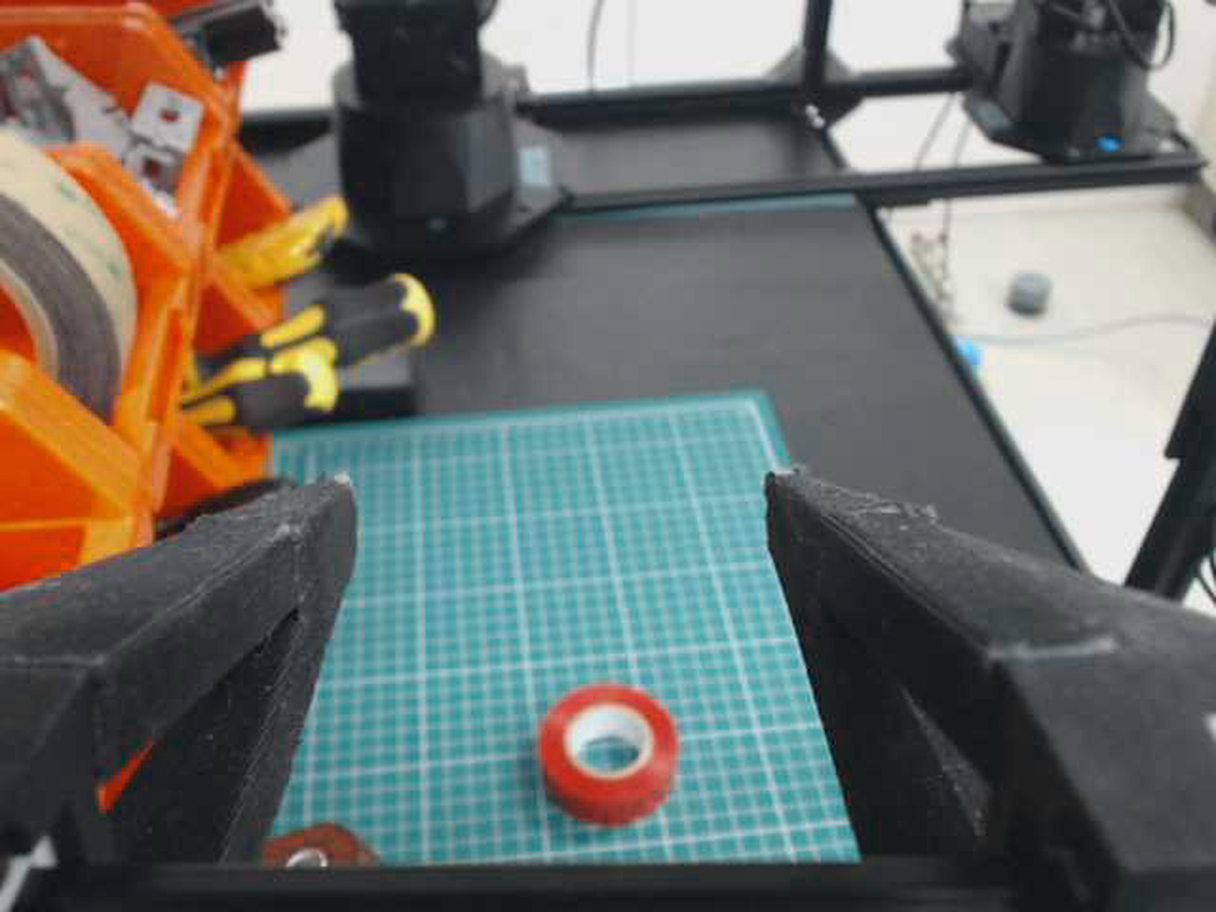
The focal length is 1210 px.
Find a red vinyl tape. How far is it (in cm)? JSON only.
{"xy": [605, 711], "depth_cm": 53.5}
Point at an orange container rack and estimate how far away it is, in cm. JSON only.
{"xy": [86, 483], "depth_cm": 28.8}
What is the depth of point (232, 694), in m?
0.135
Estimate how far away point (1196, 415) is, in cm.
50.5
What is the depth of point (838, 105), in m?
1.035
